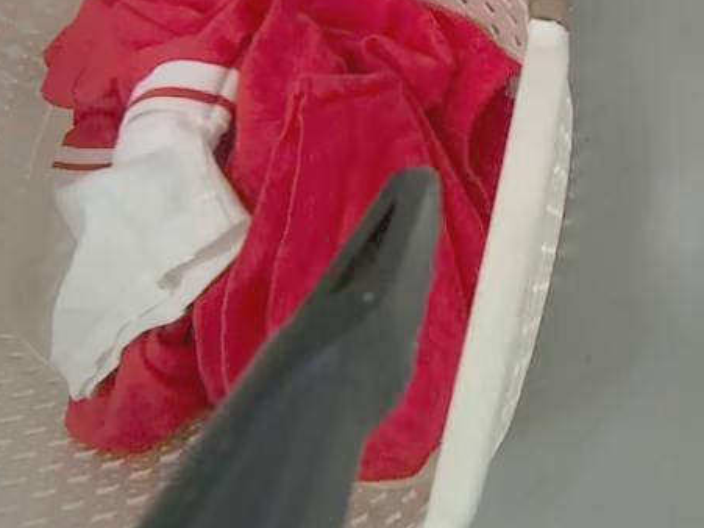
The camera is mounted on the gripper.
Operator: Where along the depth axis is point (x=200, y=78), counting from the camera (centimeters)?
Robot: 29.6 centimetres.
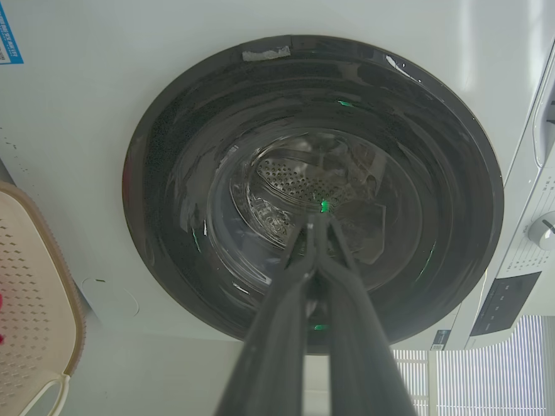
Operator: Where along the depth axis is point (x=255, y=8), counting from the camera (centimeters)?
Robot: 31.3 centimetres.
